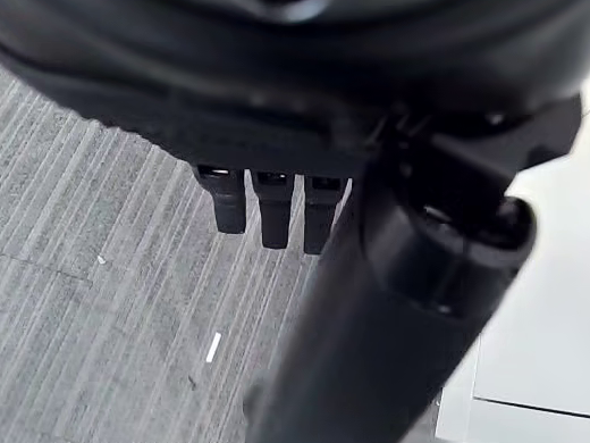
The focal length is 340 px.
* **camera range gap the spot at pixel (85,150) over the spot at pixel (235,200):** 0.526 meters
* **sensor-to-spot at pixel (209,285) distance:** 0.596 meters
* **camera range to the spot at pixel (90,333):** 0.574 meters
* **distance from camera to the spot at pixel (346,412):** 0.065 meters
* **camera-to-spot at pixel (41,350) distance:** 0.570 meters
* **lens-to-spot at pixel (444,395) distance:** 0.614 meters
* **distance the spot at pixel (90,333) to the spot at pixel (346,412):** 0.625 meters
